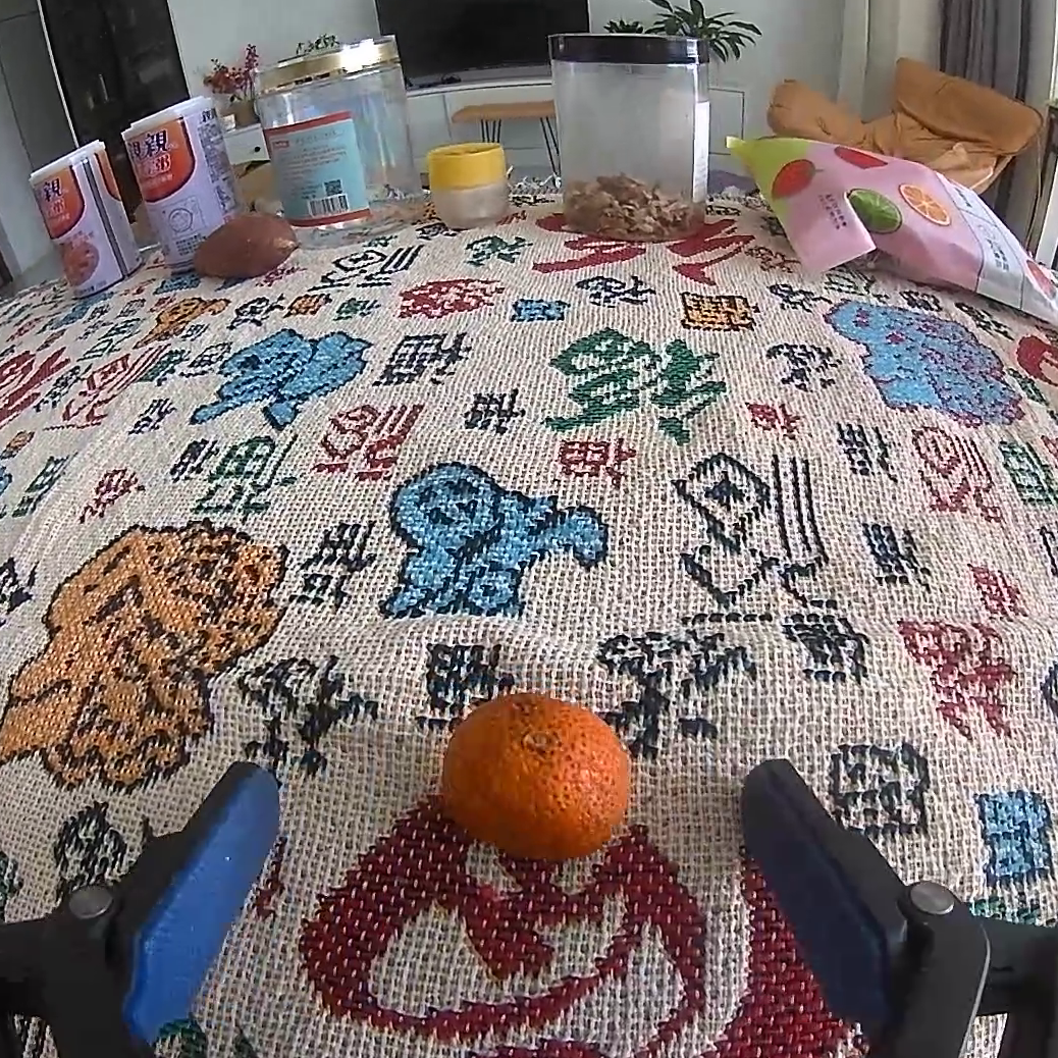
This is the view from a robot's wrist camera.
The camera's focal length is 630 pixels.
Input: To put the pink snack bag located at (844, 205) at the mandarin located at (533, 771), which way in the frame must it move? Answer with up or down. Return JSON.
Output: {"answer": "down"}
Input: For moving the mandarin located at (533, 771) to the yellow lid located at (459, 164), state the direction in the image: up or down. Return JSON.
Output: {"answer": "up"}
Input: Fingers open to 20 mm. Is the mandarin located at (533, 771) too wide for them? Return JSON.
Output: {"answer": true}
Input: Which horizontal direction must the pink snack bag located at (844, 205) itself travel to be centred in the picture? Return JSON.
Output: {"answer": "left"}
